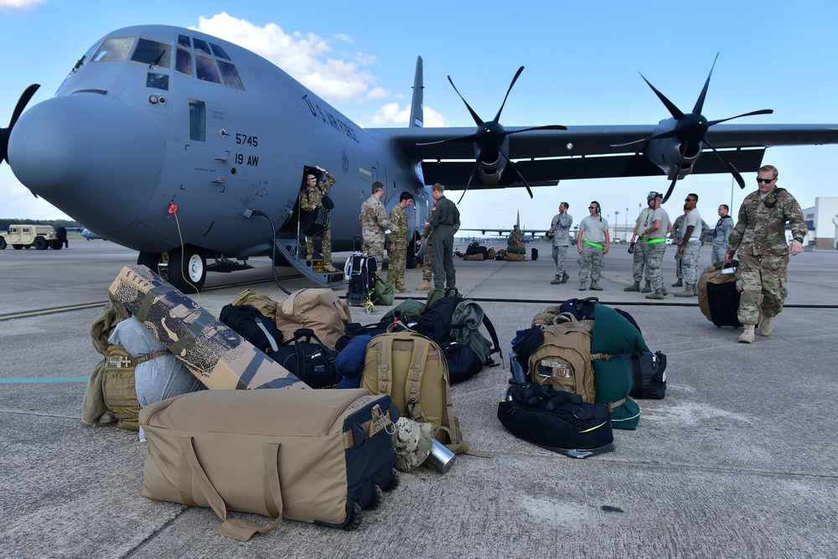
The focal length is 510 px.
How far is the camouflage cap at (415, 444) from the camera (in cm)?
240.4
